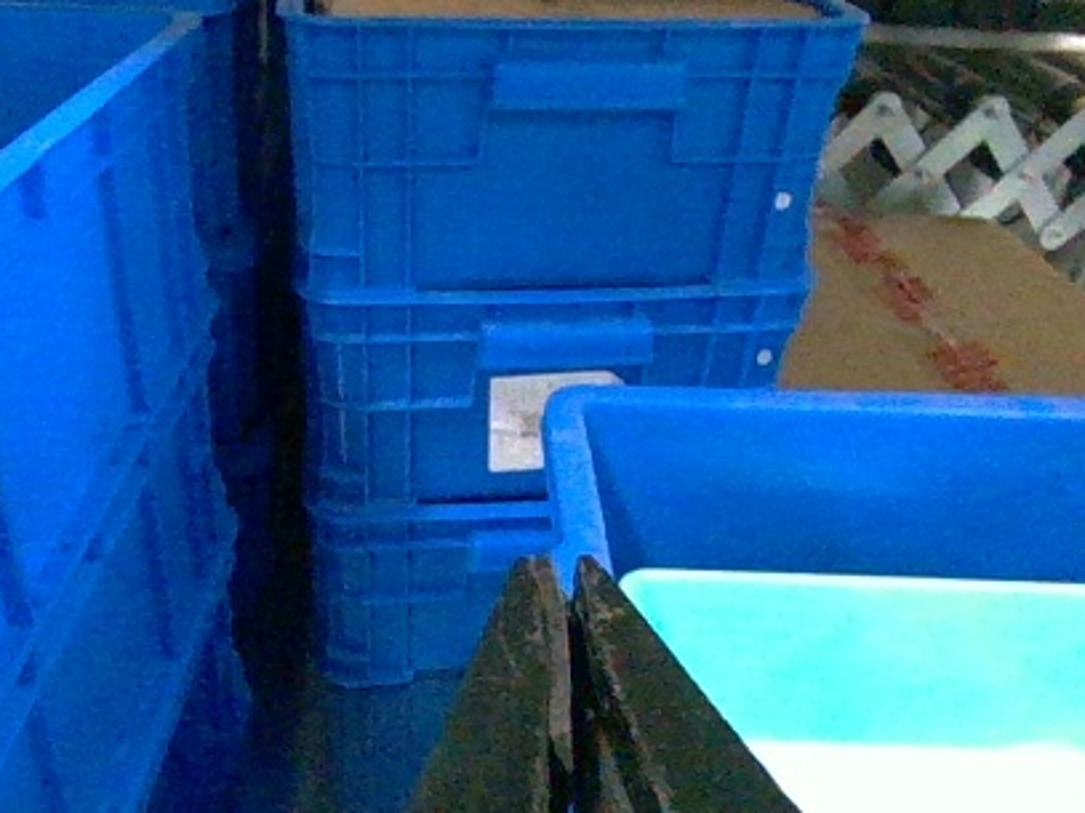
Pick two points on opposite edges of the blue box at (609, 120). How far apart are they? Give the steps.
Physical span ≈ 29.7 cm
Edge pixels: (294, 104), (824, 131)
Apparent span = √((824 - 294)² + (131 - 104)²) = 531 px
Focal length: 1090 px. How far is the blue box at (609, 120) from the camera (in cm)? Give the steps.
Depth = focal length · physical span / apparent span = 1090 · 29.7 / 531 = 61.0 cm
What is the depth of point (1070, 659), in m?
0.50
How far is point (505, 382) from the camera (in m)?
0.65
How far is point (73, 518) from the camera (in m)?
0.42
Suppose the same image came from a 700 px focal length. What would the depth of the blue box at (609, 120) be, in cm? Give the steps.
Depth = focal length · physical span / apparent span = 700 · 29.7 / 531 = 39.2 cm
